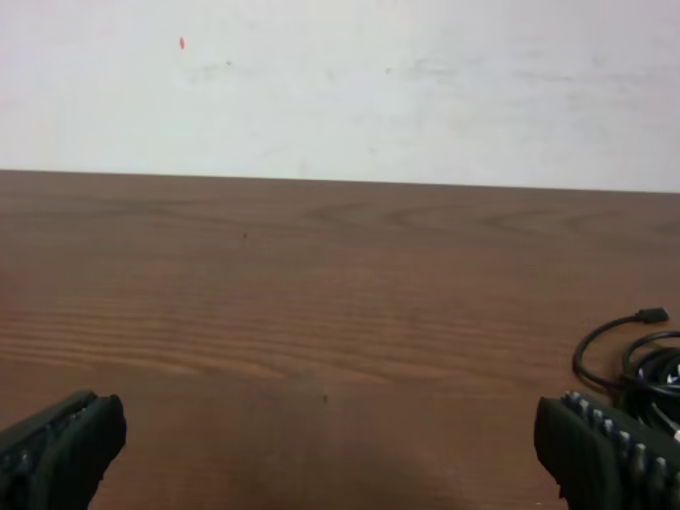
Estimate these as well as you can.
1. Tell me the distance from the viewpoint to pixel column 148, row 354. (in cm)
By my estimate, pixel column 148, row 354 is 33.9 cm from the camera.
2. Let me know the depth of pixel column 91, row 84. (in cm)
Relative to the camera, pixel column 91, row 84 sits at a depth of 56.9 cm.
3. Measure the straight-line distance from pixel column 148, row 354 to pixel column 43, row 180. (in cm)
The distance of pixel column 148, row 354 from pixel column 43, row 180 is about 41.5 cm.
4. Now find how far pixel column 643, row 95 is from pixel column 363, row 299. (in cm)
Between pixel column 363, row 299 and pixel column 643, row 95, the distance is 43.4 cm.
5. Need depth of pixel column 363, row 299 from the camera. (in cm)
From the lens, pixel column 363, row 299 is about 40.2 cm away.
